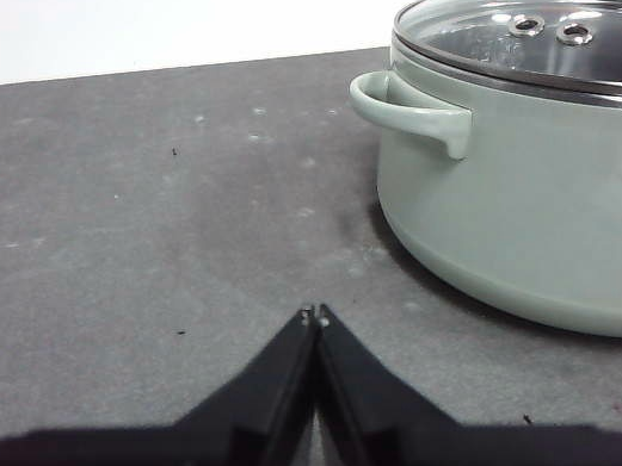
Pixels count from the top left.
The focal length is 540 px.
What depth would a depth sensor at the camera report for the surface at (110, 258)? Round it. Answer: I'd say 14 inches.
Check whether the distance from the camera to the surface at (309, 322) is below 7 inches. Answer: Yes
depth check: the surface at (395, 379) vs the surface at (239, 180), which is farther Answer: The surface at (239, 180), I'd say.
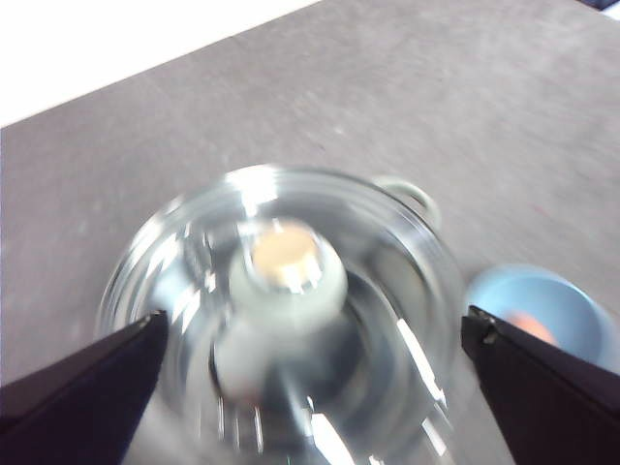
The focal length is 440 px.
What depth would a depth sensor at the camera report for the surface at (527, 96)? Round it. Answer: I'd say 24 inches.
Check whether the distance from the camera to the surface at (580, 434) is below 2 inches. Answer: No
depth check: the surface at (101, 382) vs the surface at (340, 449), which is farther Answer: The surface at (340, 449), I'd say.
